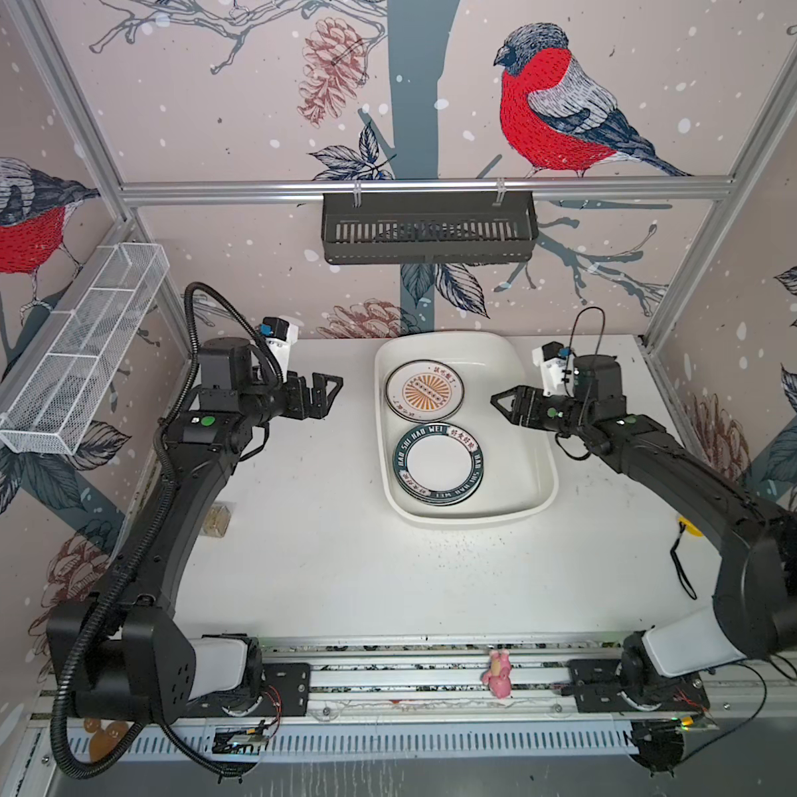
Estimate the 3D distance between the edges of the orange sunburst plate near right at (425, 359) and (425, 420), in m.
0.159
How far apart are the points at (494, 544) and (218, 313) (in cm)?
84.7
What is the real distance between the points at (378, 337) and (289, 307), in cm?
24.1
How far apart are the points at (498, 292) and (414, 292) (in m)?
0.202
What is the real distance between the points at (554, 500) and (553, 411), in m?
0.193
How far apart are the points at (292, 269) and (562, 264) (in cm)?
62.6
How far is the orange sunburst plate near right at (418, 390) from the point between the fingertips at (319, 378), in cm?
36.2
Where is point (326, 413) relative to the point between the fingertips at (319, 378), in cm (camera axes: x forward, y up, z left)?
-7.4, -5.3, -2.2
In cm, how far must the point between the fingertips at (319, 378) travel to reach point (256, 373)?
11.0
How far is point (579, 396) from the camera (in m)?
0.715
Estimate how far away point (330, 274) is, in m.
1.130
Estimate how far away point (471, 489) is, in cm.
93.6
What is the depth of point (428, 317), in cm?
123.1
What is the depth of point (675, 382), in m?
1.184
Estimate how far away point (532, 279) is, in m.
1.147
